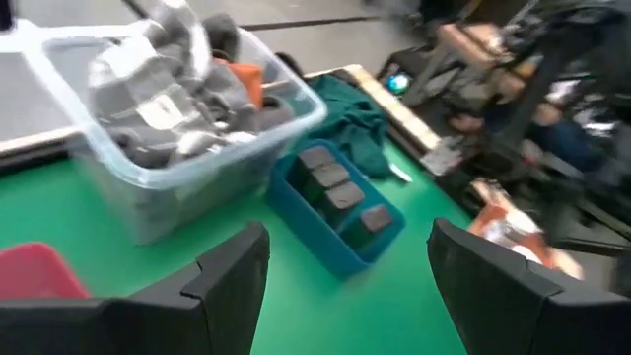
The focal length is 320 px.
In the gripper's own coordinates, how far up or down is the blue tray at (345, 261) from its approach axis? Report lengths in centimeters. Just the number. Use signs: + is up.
-18.4
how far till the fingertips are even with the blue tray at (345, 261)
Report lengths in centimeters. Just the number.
25.5
